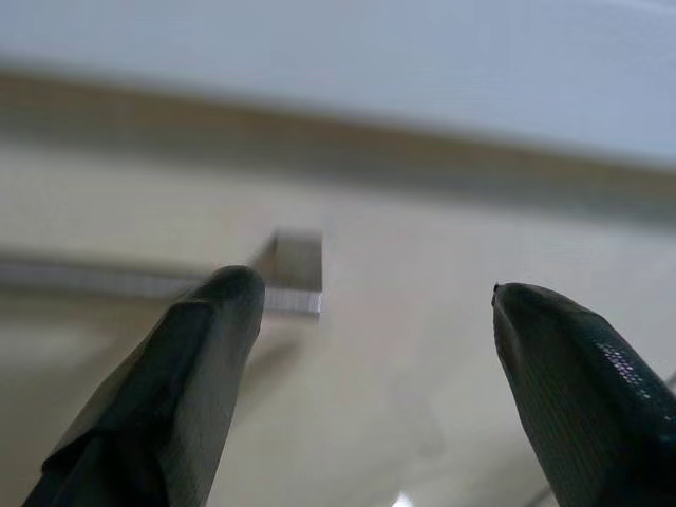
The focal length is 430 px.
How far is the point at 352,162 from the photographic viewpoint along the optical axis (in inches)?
4.83

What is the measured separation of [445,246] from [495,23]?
0.075 metres

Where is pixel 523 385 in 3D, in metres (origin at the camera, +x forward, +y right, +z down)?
(0.085, 0.036, 0.027)

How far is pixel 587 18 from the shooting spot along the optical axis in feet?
0.310

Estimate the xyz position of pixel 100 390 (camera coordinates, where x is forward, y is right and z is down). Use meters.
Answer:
(0.062, -0.035, 0.020)

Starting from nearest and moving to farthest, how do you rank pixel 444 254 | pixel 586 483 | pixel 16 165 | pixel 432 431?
pixel 586 483
pixel 16 165
pixel 444 254
pixel 432 431

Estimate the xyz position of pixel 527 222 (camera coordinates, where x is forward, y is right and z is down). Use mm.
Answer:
(148, 64, -10)

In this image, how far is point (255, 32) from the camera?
89 millimetres

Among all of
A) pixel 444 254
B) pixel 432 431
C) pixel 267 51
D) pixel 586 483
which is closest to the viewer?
pixel 586 483

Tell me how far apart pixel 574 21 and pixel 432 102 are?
3.5 cm

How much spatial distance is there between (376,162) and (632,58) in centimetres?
6.6

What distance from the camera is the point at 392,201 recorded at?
0.136 metres

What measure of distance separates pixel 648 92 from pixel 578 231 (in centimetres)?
5.8

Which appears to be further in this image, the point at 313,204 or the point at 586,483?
the point at 313,204

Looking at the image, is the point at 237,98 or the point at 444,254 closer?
the point at 237,98

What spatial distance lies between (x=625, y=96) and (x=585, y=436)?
0.278ft

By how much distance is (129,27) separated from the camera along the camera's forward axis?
8.7 centimetres

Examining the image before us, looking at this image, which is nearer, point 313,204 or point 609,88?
point 609,88

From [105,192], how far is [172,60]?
0.170ft

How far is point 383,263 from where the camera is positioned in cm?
15.2

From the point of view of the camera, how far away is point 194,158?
118 mm

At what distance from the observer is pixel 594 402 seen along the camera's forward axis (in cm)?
6.3

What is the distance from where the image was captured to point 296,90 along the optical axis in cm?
9.6
